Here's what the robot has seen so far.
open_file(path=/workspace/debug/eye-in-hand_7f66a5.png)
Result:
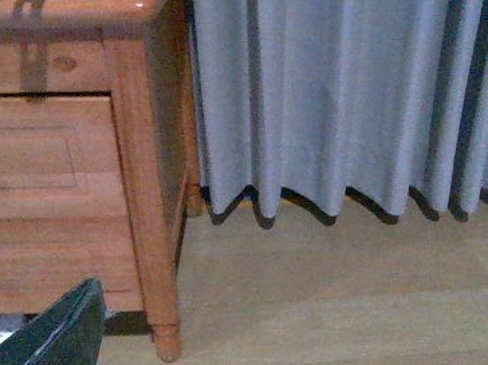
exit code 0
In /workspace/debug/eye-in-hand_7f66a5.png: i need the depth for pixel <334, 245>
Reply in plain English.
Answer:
Pixel <334, 245> is at a depth of 1.006 m.
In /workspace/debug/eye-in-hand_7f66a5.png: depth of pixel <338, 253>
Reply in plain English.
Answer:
The scene depth at pixel <338, 253> is 0.989 m.
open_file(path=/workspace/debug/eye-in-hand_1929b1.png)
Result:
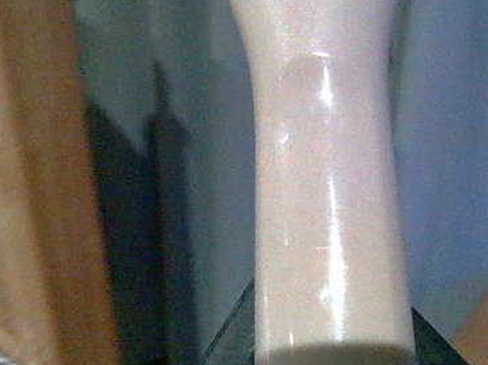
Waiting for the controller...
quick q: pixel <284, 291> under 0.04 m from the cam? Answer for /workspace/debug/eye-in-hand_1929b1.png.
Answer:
no
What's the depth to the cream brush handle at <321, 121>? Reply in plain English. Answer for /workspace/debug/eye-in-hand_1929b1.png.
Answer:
The z-distance from the camera to the cream brush handle at <321, 121> is 0.081 m.
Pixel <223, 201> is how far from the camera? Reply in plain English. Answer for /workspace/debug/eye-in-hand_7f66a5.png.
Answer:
Pixel <223, 201> lies at roughly 0.975 m from the camera.
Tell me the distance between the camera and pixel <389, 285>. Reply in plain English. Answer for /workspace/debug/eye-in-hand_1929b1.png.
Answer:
From the look of it, pixel <389, 285> is 0.074 m from the camera.
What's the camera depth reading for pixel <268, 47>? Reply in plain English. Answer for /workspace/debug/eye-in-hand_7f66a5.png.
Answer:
From the lens, pixel <268, 47> is about 0.824 m away.
